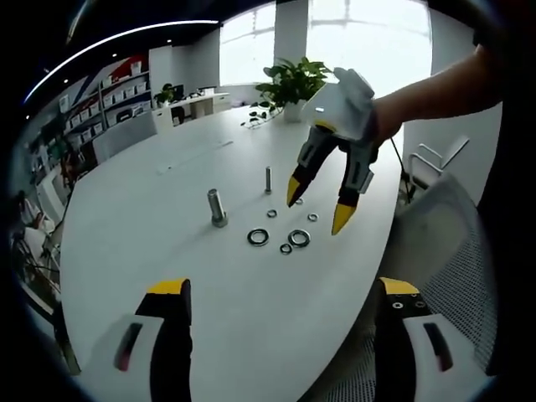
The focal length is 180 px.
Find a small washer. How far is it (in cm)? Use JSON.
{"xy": [254, 232], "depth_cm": 28.6}
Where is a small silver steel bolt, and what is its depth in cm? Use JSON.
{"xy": [220, 221], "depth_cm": 28.9}
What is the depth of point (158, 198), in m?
0.355
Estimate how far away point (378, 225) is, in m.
0.299
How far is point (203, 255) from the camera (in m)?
0.248
